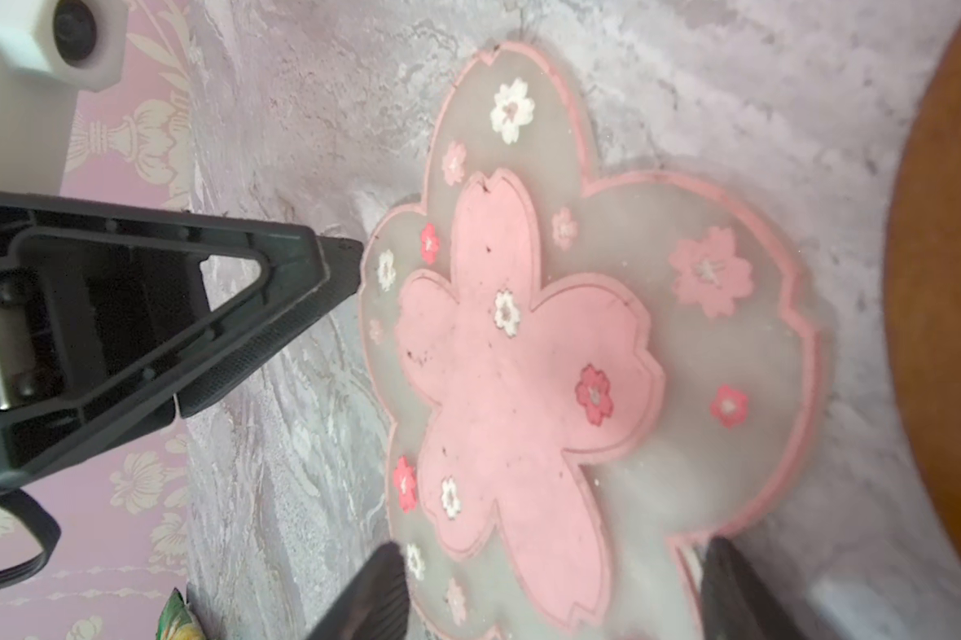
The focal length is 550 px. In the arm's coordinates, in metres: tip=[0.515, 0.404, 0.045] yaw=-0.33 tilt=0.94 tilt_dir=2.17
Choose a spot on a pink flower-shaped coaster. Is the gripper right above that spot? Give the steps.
Pink flower-shaped coaster: at (591, 338)
Where the gripper would land: (630, 531)
Error right in the picture ≈ -0.008 m
Error up in the picture ≈ 0.035 m
Picture right, in the arm's axes = (cos(yaw), sin(yaw)) = (cos(-0.33), sin(-0.33)) = (0.946, -0.324)
Picture up, in the arm's axes = (-sin(yaw), cos(yaw)) = (0.324, 0.946)
Move = error right * picture right + error up * picture up = -0.008 * (0.946, -0.324) + 0.035 * (0.324, 0.946) = (0.004, 0.036) m
Target = tip + move = (0.515, 0.404) + (0.004, 0.036) = (0.519, 0.440) m
Length of the move = sqrt(0.004^2 + 0.036^2) = 0.036 m
Lined up (within 0.02 m)? 0.036 >= 0.02, so no
